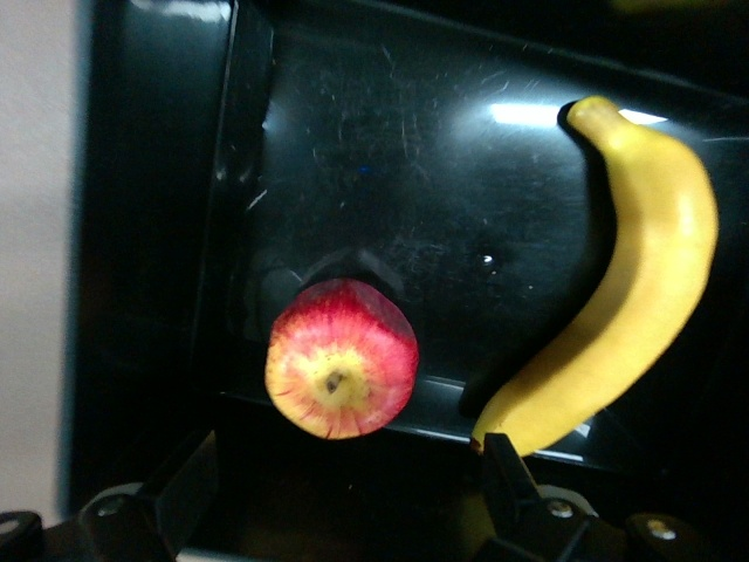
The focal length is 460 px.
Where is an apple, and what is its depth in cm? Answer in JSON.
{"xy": [342, 363], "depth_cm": 18.8}
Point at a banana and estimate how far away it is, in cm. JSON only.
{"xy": [646, 297], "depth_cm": 20.5}
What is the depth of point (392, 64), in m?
0.218
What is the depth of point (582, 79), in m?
0.219
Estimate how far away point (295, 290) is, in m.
0.247
